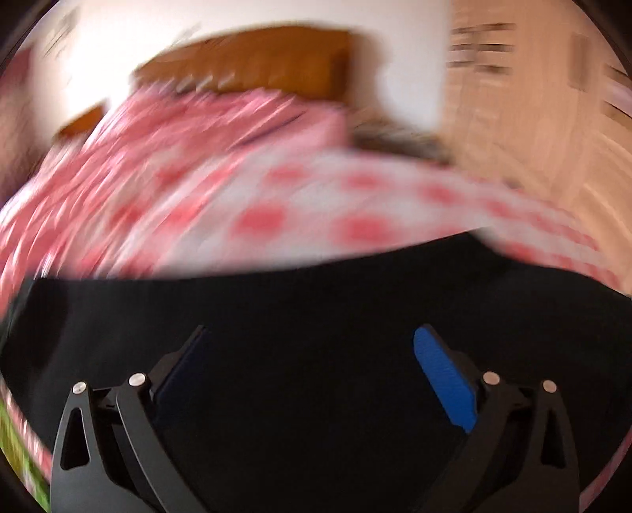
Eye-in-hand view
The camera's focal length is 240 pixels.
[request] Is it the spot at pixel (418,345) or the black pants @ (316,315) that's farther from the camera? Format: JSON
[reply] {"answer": "black pants @ (316,315)"}
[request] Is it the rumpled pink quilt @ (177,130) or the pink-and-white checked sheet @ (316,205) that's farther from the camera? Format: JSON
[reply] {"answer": "rumpled pink quilt"}
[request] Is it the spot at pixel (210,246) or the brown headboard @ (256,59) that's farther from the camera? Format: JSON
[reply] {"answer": "brown headboard @ (256,59)"}
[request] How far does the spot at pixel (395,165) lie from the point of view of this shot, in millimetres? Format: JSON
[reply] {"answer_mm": 358}
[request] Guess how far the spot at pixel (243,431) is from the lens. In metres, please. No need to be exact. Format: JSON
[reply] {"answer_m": 0.11}
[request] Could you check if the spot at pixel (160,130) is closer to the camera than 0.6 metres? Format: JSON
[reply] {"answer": false}
